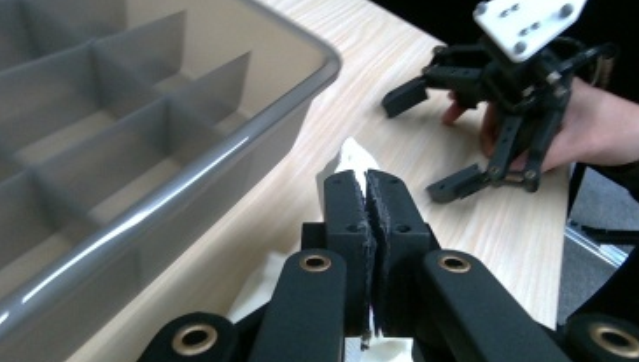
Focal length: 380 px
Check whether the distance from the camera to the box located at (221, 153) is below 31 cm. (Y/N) Y
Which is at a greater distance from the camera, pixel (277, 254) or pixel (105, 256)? pixel (277, 254)
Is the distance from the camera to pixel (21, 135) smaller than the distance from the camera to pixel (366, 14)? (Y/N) Y
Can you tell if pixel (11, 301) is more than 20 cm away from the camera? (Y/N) N
